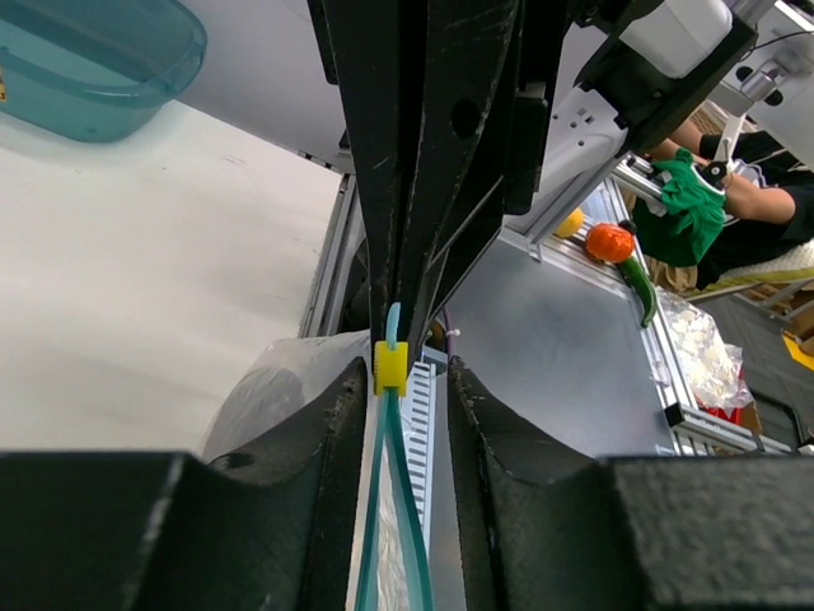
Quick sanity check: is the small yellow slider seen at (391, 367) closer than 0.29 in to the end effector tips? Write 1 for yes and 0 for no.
0

